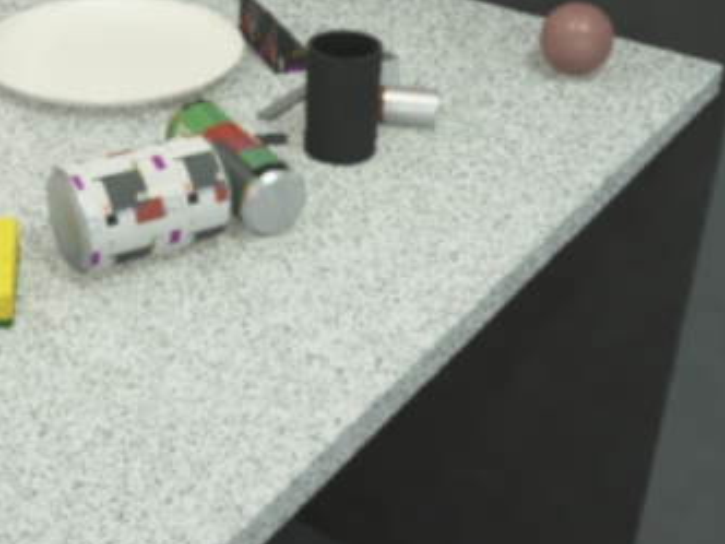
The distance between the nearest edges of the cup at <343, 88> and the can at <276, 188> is 5.6cm.
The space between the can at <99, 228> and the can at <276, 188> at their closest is 0.9cm.
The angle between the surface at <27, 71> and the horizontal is 2°.
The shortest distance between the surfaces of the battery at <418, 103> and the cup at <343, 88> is 1.1cm.
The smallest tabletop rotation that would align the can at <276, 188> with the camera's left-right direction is 57°.
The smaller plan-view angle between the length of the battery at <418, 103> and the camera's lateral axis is 5°.
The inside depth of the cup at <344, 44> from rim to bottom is 8.9cm.
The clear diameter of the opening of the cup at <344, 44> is 5.2cm.
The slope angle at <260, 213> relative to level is 90°.
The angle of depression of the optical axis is 34°.
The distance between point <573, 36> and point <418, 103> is 17.5cm.
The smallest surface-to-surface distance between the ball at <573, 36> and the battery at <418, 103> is 13.4cm.
